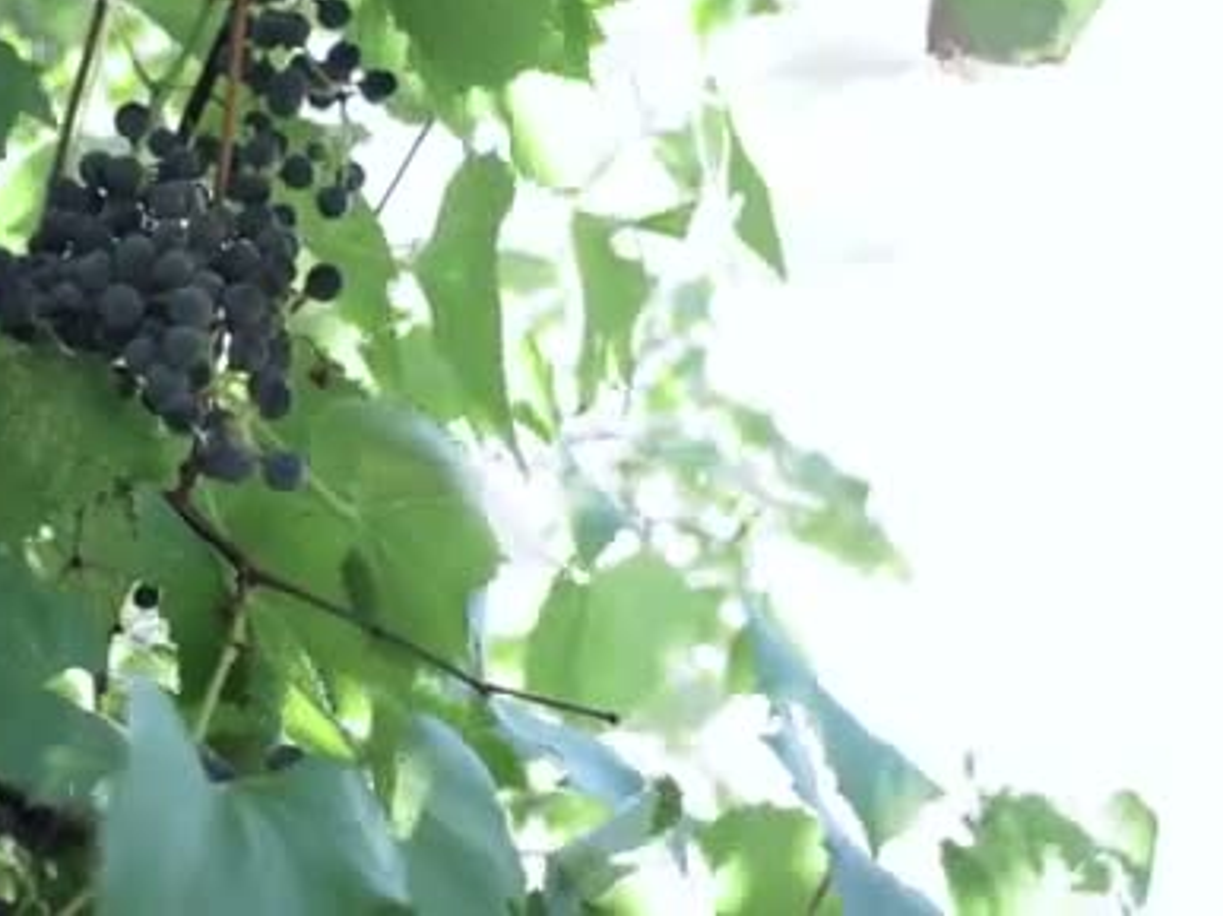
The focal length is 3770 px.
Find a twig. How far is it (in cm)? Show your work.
Location: (353, 616)
Endpoints: (166, 502), (619, 721)
Size in the image = sqrt((619 - 166)^2 + (721 - 502)^2) = 503 px
Physical size: about 16.6 cm
Depth = focal length * physical size / size in the image = 3770 * 16.6 / 503 = 124.4 cm
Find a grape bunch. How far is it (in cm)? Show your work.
Location: (185, 239)
Endpoints: (90, 353), (350, 11)
Size in the image = sqrt((350 - 90)^2 + (353 - 11)^2) = 430 px
Physical size: about 13.4 cm
Depth = focal length * physical size / size in the image = 3770 * 13.4 / 430 = 117.5 cm
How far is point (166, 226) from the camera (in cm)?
116.9
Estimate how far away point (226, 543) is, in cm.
125.2
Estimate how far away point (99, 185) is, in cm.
119.7
